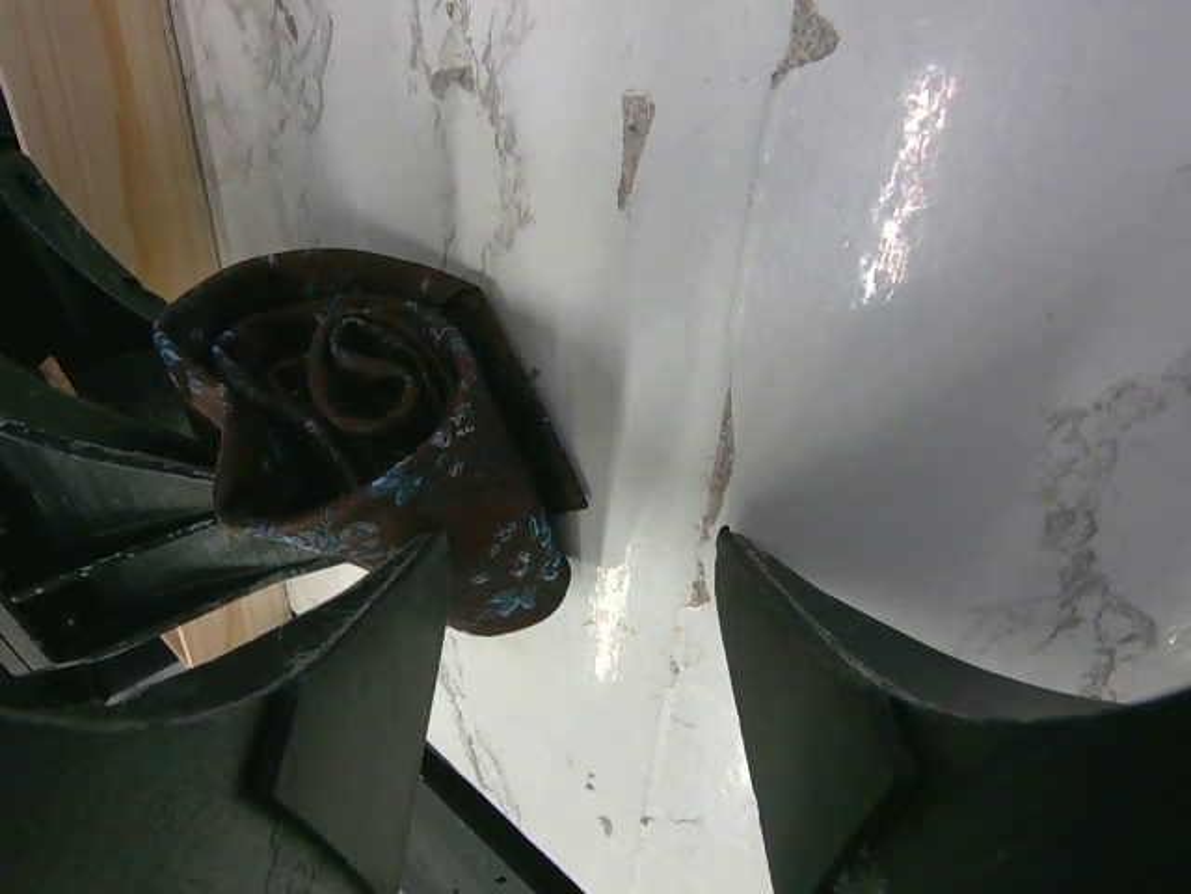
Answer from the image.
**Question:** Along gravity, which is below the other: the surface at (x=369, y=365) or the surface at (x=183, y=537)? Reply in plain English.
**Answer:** Of the surface at (x=369, y=365) and the surface at (x=183, y=537), the surface at (x=369, y=365) is lower.

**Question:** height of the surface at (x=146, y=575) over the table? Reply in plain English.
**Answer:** The surface at (x=146, y=575) is 7.8 centimeters above the table.

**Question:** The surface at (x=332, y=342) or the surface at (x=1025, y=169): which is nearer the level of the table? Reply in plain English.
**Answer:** The one that's lower is the surface at (x=1025, y=169).

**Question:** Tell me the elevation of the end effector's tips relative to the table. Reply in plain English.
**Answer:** The tool tip's height over the table is 2.2 centimeters.

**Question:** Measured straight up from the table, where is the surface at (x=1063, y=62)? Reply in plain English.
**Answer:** Measured up from the table, the surface at (x=1063, y=62) is at 0.0 centimeters.

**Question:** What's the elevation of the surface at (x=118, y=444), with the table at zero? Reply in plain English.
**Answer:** Measured up from the table, the surface at (x=118, y=444) is at 7.5 centimeters.

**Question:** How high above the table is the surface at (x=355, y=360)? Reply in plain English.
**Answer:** Relative to the table, the height of the surface at (x=355, y=360) is 3.4 centimeters.

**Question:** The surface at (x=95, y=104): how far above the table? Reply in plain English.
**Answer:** Relative to the table, the height of the surface at (x=95, y=104) is 2.8 centimeters.

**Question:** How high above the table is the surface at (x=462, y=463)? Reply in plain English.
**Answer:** Relative to the table, the height of the surface at (x=462, y=463) is 2.8 centimeters.

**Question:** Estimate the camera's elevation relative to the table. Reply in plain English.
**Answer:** The camera is 11.3 centimeters above the table.

